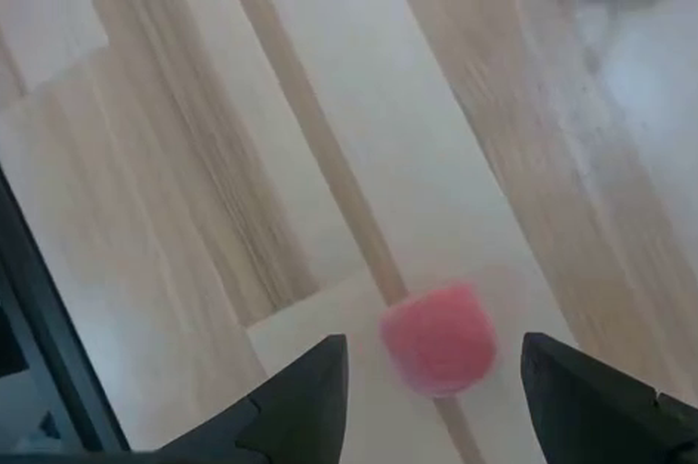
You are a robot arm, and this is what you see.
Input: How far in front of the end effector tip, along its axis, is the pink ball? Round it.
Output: 2 centimeters.
